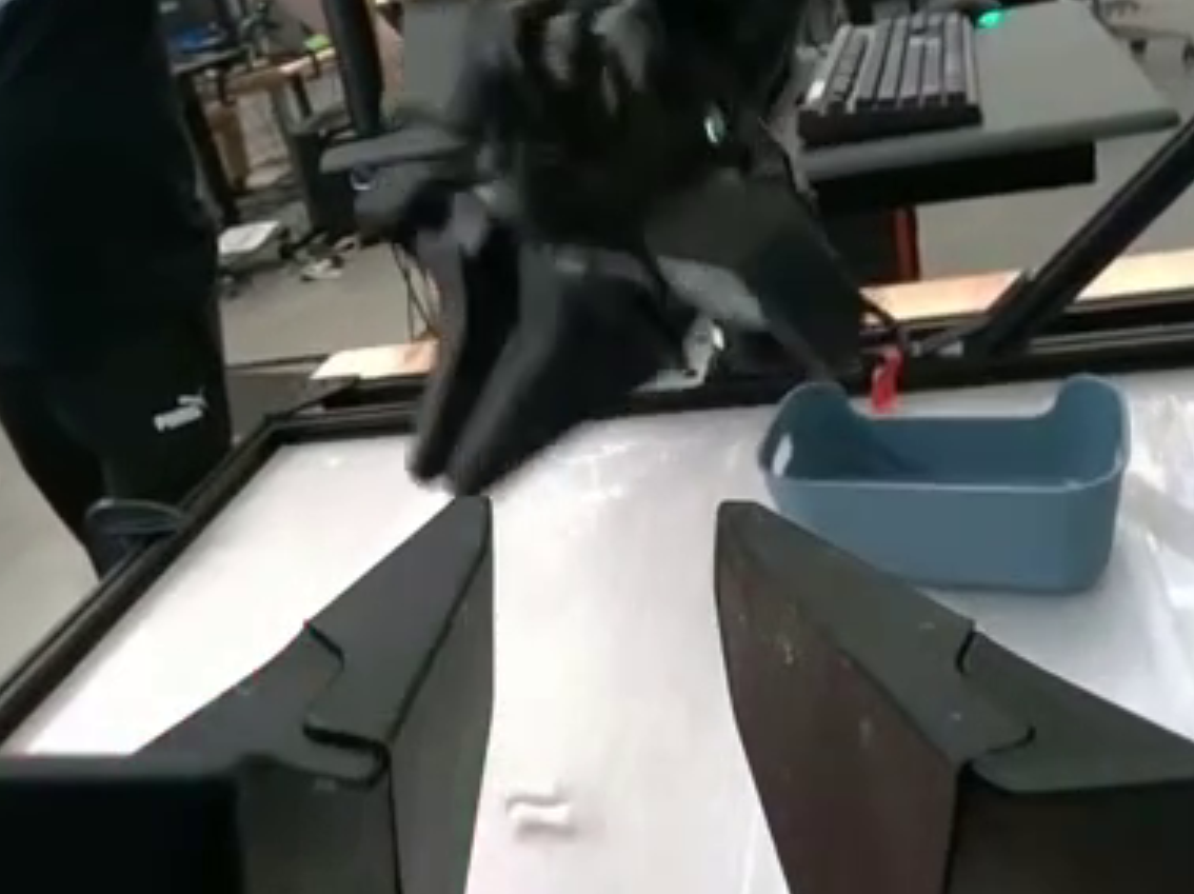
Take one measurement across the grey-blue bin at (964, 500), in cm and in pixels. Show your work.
Real size ≈ 13.9 cm
Edges: (769, 484), (1119, 484)
Apparent size = 1119 − 769 = 350 px
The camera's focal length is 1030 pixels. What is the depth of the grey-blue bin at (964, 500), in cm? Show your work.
Depth = focal length × real size / apparent size = 1030 × 13.9 / 350 = 40.9 cm
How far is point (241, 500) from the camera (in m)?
0.710
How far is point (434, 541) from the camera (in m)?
0.093
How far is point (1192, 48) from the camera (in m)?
3.506
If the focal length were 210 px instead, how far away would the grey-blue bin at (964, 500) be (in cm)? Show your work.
Depth = focal length × real size / apparent size = 210 × 13.9 / 350 = 8.3 cm
